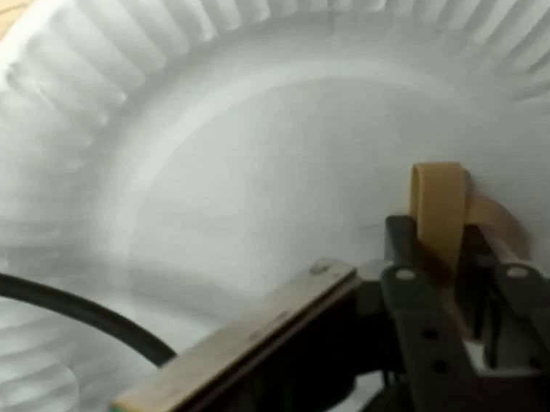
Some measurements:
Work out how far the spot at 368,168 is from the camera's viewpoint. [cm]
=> Roughly 15.9 cm from the viewpoint.
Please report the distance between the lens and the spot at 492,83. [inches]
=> Close to 5.8 in.
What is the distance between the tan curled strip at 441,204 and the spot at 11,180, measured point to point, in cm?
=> Roughly 11.8 cm.
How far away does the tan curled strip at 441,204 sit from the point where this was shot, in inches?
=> I'd say 5.8 in.
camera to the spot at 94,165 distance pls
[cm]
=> About 15.5 cm from the camera.
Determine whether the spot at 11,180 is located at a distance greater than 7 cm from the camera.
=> Yes.
